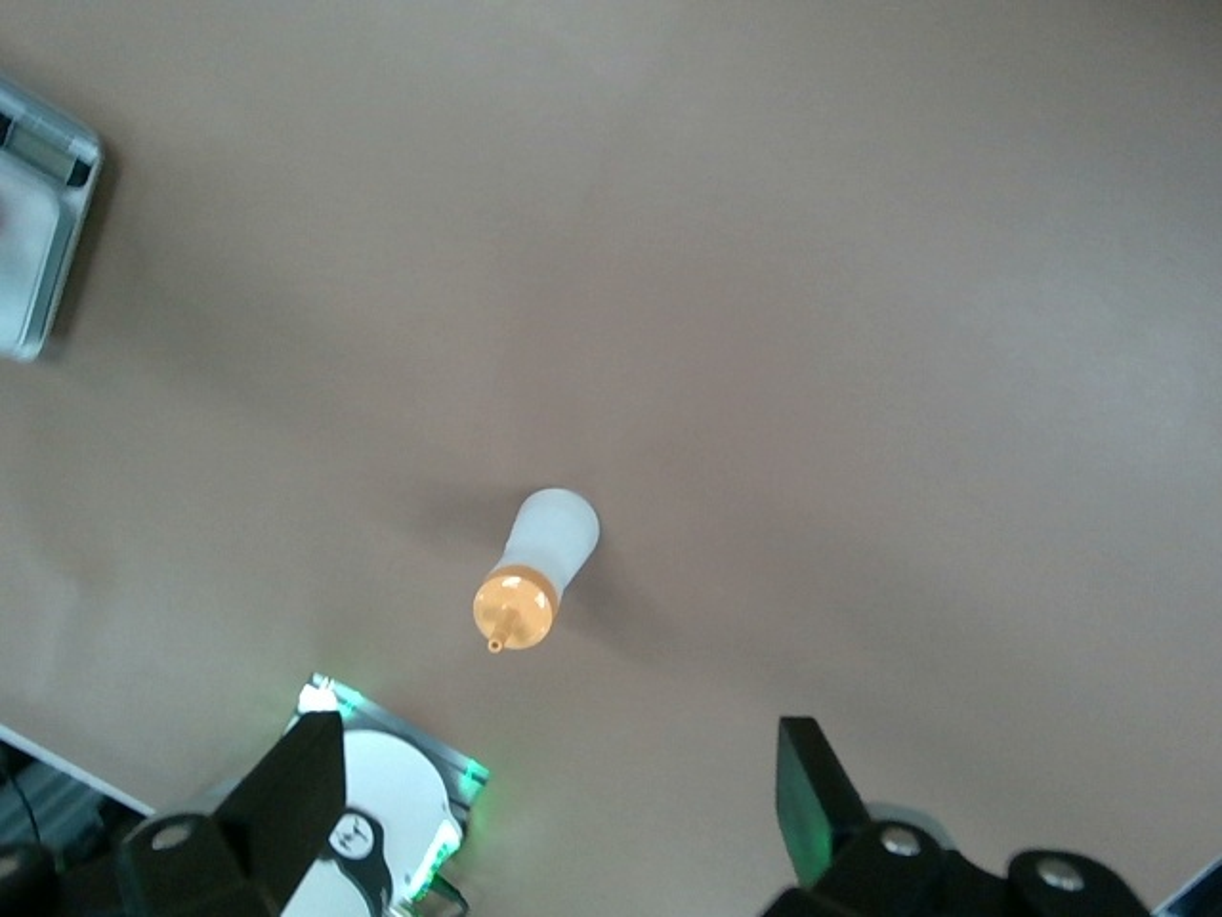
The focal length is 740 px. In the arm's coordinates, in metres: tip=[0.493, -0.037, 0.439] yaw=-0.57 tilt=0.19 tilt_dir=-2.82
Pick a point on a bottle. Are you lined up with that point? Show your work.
Bottle: pixel (554, 535)
Spot straight below the gripper: (663, 391)
Gap right in the image ~ -0.077 m
Gap up in the image ~ -0.098 m
Image right, in the arm's axes = (cos(yaw), sin(yaw)) = (cos(-0.57), sin(-0.57)) = (0.842, -0.540)
Image up, in the arm's axes = (-sin(yaw), cos(yaw)) = (0.540, 0.842)
Move = gap right * image right + gap up * image up = -0.077 * (0.842, -0.540) + (-0.098) * (0.540, 0.842) = (-0.118, -0.041) m
Target = tip + move = (0.493, -0.037) + (-0.118, -0.041) = (0.375, -0.078) m
Distance to move = sqrt((-0.118)**2 + (-0.041)**2) = 0.125 m
Lined up (within 0.02 m)? 0.125 >= 0.02, so no
